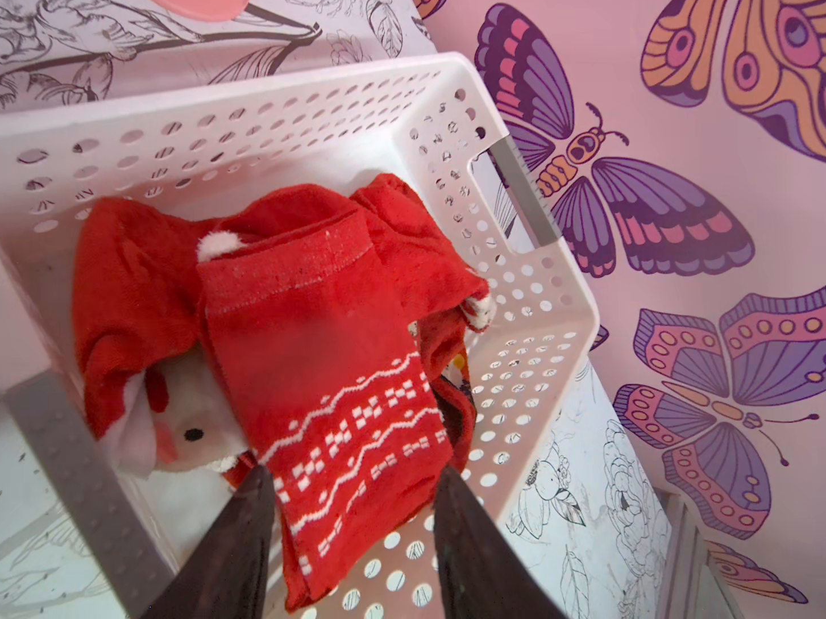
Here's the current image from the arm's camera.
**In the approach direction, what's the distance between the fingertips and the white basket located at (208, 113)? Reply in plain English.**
Only counting the approach direction, the white basket located at (208, 113) is forward of the fingertip plane by 10cm.

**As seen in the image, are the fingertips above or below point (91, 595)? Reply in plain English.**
The fingertips appear above point (91, 595) in the image.

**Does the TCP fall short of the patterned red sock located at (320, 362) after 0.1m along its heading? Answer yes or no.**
No.

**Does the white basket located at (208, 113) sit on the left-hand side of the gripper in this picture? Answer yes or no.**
Yes.

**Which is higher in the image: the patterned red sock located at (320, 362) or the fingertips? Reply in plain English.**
The patterned red sock located at (320, 362) is higher in the image.

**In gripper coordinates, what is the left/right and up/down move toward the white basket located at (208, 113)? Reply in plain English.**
Aligning the claw with the white basket located at (208, 113) in the gripper's frame takes 6cm left and 7cm up.

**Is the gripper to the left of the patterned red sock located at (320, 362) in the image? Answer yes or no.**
No.

